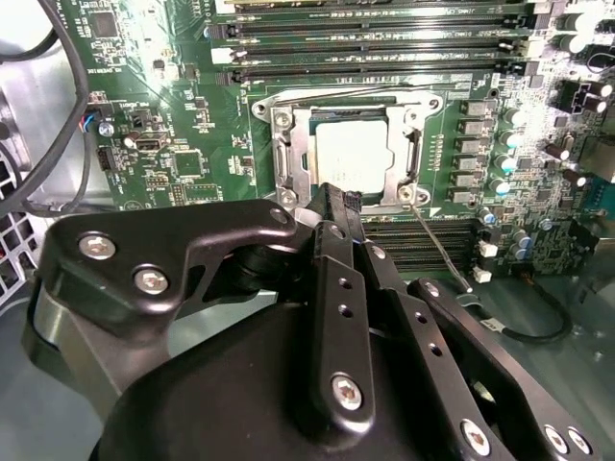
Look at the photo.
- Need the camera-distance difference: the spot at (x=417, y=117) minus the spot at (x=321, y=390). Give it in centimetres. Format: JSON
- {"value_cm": 14}
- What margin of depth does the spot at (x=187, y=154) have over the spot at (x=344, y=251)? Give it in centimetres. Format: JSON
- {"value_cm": 11}
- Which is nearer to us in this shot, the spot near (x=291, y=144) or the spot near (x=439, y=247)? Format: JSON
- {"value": "spot near (x=291, y=144)"}
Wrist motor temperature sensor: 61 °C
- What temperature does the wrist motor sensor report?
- The wrist motor sensor reports a temperature of 61 °C.
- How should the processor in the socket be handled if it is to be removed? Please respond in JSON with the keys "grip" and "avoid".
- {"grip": "hold it by its edges and lift it straight up once the retention frame is open", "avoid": "touching the contacts or the socket pins"}
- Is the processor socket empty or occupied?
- The processor socket is occupied.
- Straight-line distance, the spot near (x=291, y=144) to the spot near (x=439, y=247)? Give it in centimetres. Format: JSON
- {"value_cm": 12}
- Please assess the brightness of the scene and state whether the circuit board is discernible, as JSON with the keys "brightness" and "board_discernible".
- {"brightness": "bright", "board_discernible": true}
